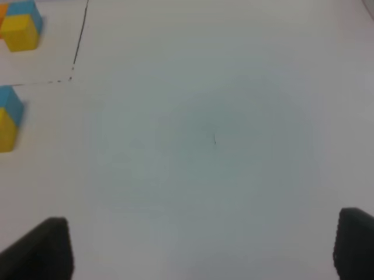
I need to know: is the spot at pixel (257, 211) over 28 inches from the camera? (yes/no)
no
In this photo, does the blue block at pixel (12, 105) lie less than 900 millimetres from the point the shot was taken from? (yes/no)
yes
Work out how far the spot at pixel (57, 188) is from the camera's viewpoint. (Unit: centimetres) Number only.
40.1
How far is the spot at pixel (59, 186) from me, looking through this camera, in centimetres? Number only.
40.2
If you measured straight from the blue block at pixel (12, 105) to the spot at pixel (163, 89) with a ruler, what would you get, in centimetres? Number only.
19.3
